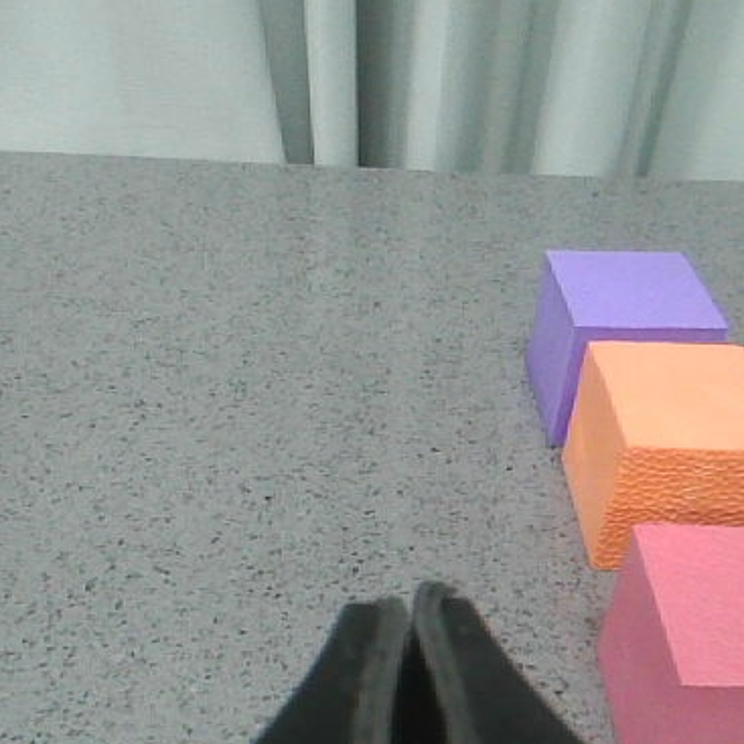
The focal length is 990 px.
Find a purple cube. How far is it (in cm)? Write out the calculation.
Location: (635, 296)
Edge pixels: (527, 365), (688, 263)
Span in pixels = sqrt((688 - 527)**2 + (365 - 263)**2) = 191 px
True span ~ 8.1 cm
Depth = focal length * true span / span in pixels = 990 * 8.1 / 191 = 42.0 cm
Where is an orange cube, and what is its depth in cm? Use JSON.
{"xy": [676, 438], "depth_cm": 32.8}
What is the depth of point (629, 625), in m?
0.296
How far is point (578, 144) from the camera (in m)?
0.627
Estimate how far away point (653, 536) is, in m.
0.293
